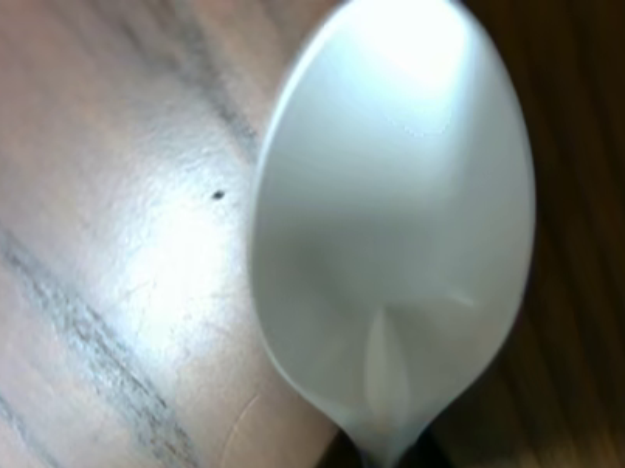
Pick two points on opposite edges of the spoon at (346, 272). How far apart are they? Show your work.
Actual span ≈ 4.3 cm
Endpoints: (250, 264), (523, 289)
Span in pixels = sqrt((523 - 250)^2 + (289 - 264)^2) = 274 px
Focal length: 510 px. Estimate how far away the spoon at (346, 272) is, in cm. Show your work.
Distance from the camera = focal length * actual span / span in pixels = 510 * 4.3 / 274 = 8.0 cm
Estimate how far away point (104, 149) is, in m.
0.072
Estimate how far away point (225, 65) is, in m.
0.068
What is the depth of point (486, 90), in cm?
6.8
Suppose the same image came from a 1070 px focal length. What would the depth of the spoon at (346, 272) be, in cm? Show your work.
Distance from the camera = focal length * actual span / span in pixels = 1070 * 4.3 / 274 = 16.8 cm
